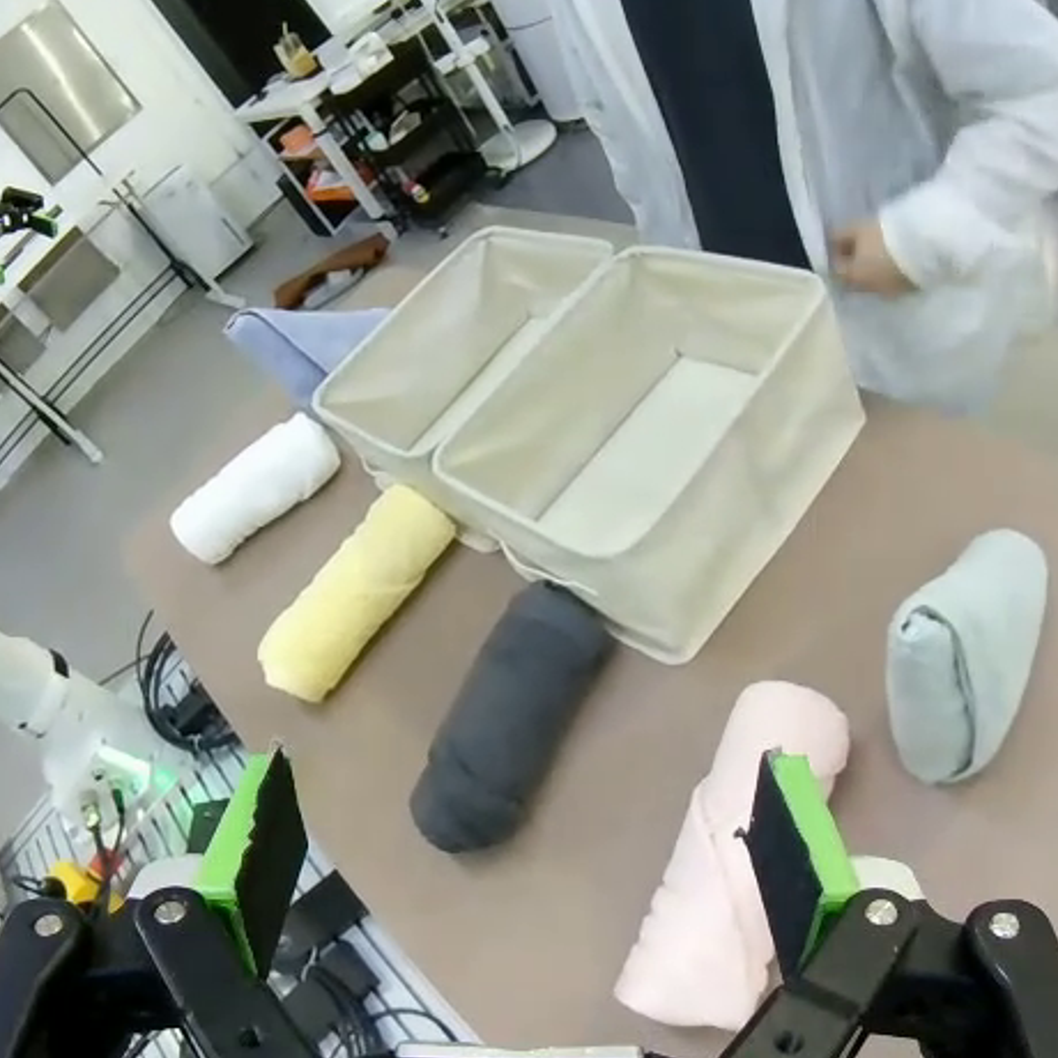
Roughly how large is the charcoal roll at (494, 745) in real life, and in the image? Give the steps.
Real size: about 20.7 cm
Endpoints: (438, 848), (576, 598)
Apparent size = sqrt((576 - 438)^2 + (848 - 598)^2) = 286 px
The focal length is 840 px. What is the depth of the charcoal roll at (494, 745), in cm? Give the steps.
Distance from the camera = focal length * real size / apparent size = 840 * 20.7 / 286 = 60.8 cm
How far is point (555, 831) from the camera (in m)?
0.579
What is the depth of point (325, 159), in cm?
326.7
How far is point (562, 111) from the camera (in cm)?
319.1
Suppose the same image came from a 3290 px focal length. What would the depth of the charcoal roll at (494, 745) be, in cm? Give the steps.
Distance from the camera = focal length * real size / apparent size = 3290 * 20.7 / 286 = 238.1 cm
